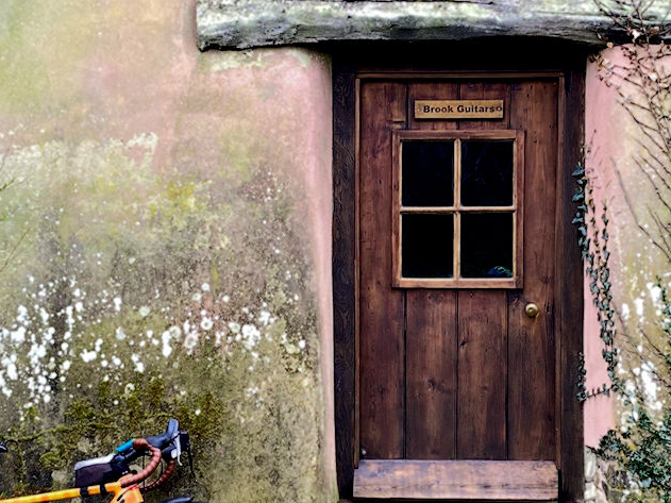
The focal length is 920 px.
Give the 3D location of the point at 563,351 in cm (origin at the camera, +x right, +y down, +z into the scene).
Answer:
(106, 47, 425)

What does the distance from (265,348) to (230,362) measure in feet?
0.52

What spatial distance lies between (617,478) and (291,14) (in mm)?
2430

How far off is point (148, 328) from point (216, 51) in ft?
3.93

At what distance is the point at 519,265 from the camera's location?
14.2 feet

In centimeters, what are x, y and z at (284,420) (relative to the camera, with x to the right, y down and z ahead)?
(-21, 71, 379)

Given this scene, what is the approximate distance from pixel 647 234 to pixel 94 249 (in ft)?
7.71

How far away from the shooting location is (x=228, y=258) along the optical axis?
152 inches

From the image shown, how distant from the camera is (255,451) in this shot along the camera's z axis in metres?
3.77

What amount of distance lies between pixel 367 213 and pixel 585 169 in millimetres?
1014

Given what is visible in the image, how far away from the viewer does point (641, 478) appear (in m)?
3.84

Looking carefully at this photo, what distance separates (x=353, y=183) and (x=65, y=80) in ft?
4.37

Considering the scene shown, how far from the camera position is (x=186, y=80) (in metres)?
3.94

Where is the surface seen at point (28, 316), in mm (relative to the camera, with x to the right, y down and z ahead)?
(-1282, 273, 3820)

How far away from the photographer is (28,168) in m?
3.89

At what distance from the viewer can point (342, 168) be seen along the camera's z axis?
14.1 feet

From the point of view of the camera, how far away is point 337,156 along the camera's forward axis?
4.28m

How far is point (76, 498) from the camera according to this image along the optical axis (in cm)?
367
